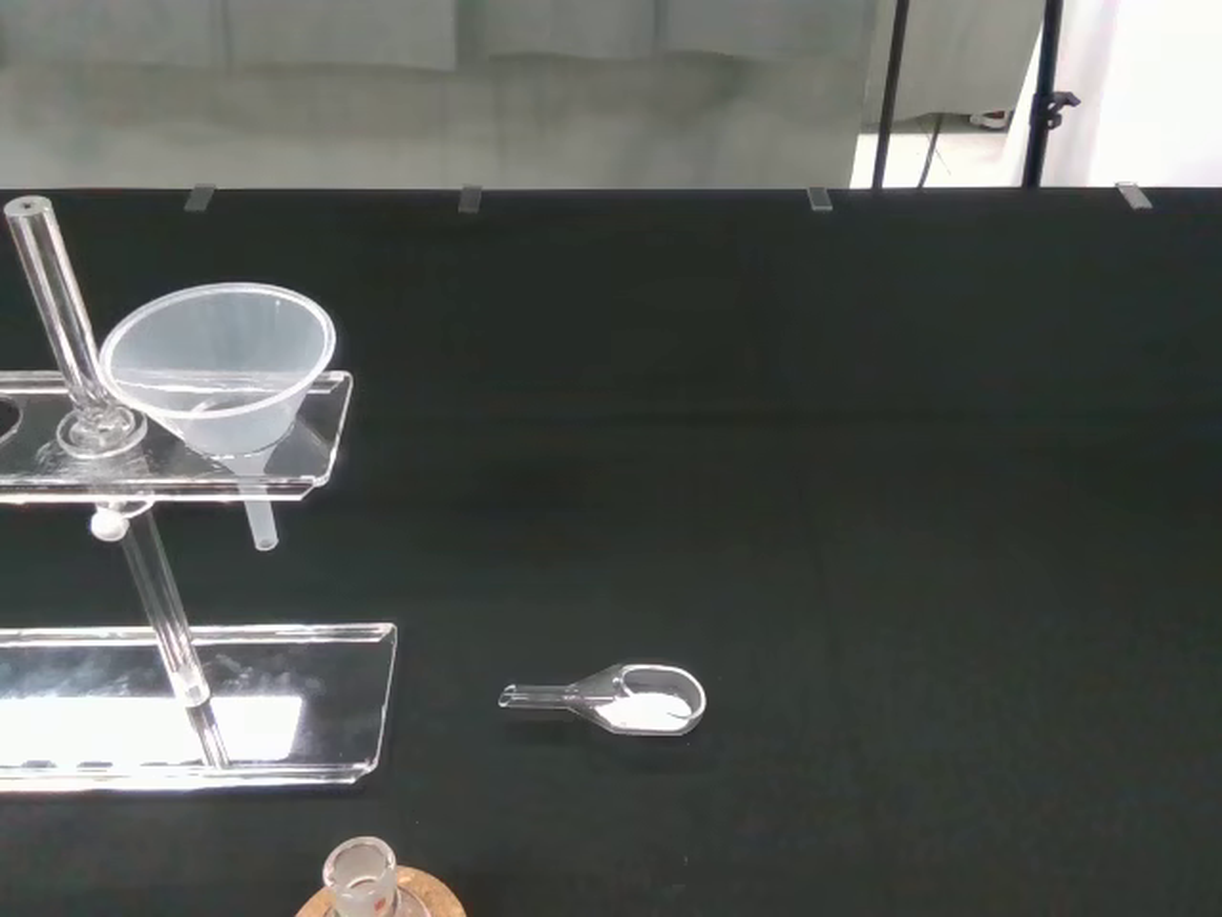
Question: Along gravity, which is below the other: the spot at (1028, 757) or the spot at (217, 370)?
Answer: Of the spot at (1028, 757) and the spot at (217, 370), the spot at (1028, 757) is lower.

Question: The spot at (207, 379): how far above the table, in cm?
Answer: Relative to the table, the height of the spot at (207, 379) is 18.9cm.

